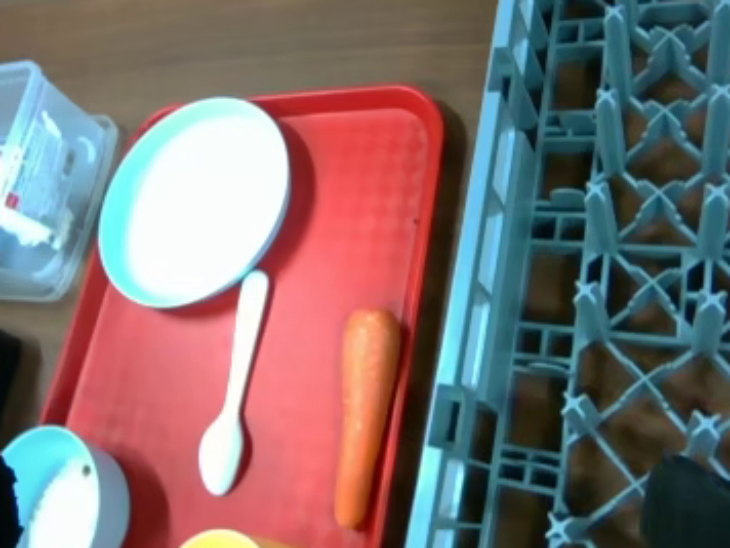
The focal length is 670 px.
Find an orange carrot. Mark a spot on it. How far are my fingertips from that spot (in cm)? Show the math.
Where the fingertips would meet: at (326, 485), depth: about 9.5 cm
Orange carrot: at (372, 341), depth: about 40.7 cm
Ahead = object depth - fingertip depth = 40.7 - 9.5 = 31.2 cm
Right of the fingertips: about 2.7 cm
Down from the fingertips: about 2.7 cm
Straight-line distance = sqrt(ahead^2 + right^2 + down^2) = sqrt(31.2^2 + 2.7^2 + 2.7^2) = 31.4 cm
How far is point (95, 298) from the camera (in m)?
0.563
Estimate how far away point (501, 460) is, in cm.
36.7
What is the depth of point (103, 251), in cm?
55.4
